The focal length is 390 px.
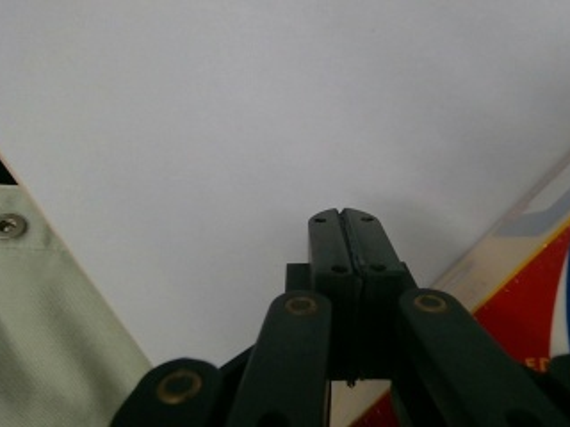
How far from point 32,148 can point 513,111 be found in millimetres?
197

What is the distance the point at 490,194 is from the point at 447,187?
0.048 ft

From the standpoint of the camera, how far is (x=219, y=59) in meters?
0.156

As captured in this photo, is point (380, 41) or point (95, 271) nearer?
point (380, 41)

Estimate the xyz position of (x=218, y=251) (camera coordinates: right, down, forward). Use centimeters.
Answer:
(-2.6, 1.5, 15.6)

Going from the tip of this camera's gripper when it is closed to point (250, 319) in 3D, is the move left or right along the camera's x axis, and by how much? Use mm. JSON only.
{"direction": "left", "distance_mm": 29}

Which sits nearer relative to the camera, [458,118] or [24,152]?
[458,118]

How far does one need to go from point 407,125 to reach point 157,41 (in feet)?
0.353

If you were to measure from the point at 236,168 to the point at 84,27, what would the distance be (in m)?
0.094

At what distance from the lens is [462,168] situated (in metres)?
0.133

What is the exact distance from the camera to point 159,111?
0.162m

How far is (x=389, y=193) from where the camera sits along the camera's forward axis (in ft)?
0.451

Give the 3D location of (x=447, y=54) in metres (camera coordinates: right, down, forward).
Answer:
(0.058, -0.057, 0.134)

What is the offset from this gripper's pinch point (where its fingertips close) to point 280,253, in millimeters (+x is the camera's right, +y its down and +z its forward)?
(-17, 9, 39)

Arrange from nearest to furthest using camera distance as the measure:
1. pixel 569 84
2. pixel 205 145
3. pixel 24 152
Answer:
pixel 569 84 → pixel 205 145 → pixel 24 152

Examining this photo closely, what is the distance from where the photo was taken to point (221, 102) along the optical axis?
0.155 meters

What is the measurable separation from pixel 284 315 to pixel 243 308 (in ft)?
0.297

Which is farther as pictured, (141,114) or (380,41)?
(141,114)

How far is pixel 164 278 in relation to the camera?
0.531ft

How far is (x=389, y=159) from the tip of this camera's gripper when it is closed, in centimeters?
4.4

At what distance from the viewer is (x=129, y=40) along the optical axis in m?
0.166

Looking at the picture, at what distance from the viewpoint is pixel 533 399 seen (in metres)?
0.047

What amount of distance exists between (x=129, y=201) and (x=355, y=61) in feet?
0.352

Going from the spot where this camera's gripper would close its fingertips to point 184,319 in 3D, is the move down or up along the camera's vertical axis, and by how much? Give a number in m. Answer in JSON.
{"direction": "down", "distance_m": 0.037}

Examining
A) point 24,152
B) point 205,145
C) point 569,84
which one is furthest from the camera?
point 24,152

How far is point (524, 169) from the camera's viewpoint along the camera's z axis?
12.8 cm

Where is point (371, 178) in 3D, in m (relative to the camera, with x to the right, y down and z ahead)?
(0.031, -0.013, 0.139)
